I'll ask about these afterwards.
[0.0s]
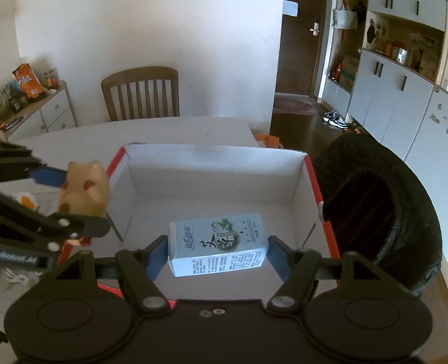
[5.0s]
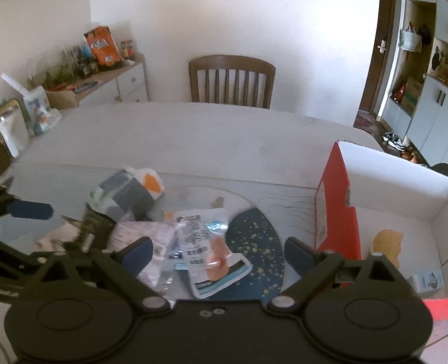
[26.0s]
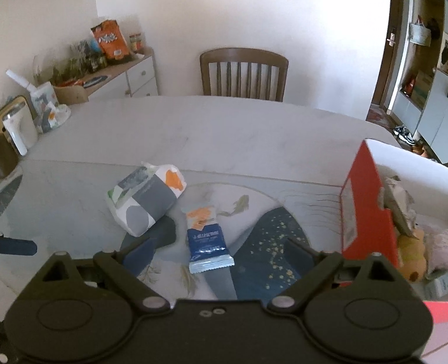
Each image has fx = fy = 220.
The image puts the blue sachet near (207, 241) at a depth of 24.9 cm.
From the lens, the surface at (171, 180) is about 29.4 cm away.
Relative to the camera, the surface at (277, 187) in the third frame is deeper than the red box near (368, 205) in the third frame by 12.8 cm.
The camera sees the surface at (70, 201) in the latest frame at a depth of 31.2 cm.
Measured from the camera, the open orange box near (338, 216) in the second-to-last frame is 20.9 cm away.
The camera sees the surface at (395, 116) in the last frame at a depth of 213.2 cm.
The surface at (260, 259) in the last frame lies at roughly 24.7 cm from the camera.
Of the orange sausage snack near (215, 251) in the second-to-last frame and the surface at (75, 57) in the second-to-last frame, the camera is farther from the surface at (75, 57) in the second-to-last frame.
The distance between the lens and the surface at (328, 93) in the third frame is 107.3 cm.
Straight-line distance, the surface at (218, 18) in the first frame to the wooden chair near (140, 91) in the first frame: 59.8 cm.
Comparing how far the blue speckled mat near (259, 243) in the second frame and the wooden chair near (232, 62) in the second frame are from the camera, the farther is the wooden chair.
